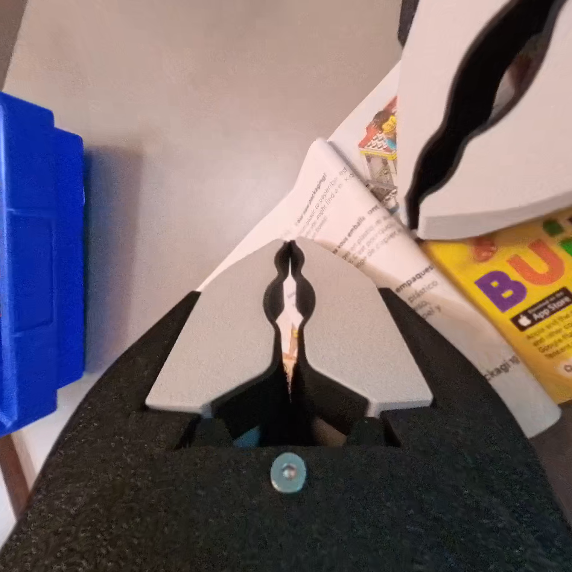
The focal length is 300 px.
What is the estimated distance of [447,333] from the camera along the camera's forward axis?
114 millimetres

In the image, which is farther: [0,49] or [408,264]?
[0,49]

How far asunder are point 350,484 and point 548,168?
7.0cm

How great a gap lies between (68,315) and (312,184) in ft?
0.67

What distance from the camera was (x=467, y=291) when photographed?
10.9cm

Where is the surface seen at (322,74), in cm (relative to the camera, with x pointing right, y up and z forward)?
(1.7, 9.7, 13.0)

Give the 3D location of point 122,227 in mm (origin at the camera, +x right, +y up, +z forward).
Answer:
(-118, 44, 217)

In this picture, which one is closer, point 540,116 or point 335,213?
point 540,116

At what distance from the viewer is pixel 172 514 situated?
4.9cm

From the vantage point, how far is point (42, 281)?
200 mm

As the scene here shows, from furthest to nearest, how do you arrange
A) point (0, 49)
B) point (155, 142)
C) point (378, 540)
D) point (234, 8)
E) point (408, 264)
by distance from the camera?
point (0, 49)
point (155, 142)
point (234, 8)
point (408, 264)
point (378, 540)

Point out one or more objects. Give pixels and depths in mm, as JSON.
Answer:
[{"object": "white page", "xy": [350, 213], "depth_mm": 128}, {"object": "blue plastic bin", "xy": [6, 252], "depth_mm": 180}, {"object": "yellow page", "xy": [554, 311], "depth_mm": 97}]

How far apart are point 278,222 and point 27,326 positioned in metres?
0.18

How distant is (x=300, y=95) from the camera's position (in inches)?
5.39

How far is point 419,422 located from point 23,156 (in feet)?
0.78

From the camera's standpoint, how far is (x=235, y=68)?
0.507ft

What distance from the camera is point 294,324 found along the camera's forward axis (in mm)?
150

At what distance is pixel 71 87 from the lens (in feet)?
0.78
